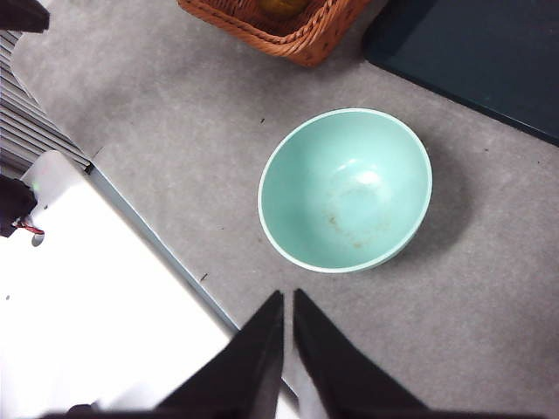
- Looking at this photo, is the surface at (65, 114) or the surface at (415, 26) farther from where the picture was taken?
- the surface at (65, 114)
- Estimate the camera's range to the surface at (501, 295).
- 0.257 metres
- How far is the surface at (539, 407) away from the surface at (415, 26)?
- 0.305 metres
- What is the Euclidean distance between the surface at (501, 295) and the surface at (65, 114)?
- 0.526 metres
- Where along the depth axis is the surface at (155, 156), counting from the camera?
- 0.423 metres
- What's the range from the camera to the surface at (181, 170)?
- 0.402 metres
- How far from the camera would you say the surface at (355, 175) is?
- 0.319 metres
- Tell me how far into the scene the surface at (539, 407) sits, measured from the camera.
- 0.230 metres
